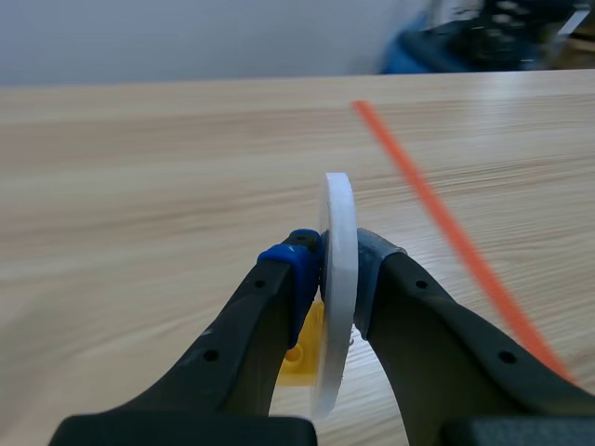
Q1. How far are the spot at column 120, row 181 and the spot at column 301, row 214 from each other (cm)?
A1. Approximately 15.2cm.

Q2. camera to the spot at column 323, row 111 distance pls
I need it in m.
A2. Around 0.412m.

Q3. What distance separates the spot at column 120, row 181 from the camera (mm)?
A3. Approximately 301mm.

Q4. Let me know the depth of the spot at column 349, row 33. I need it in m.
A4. Somewhere near 1.303m.

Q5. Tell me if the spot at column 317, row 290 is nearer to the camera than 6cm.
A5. no

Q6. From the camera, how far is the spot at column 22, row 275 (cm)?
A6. 23.6cm or so.

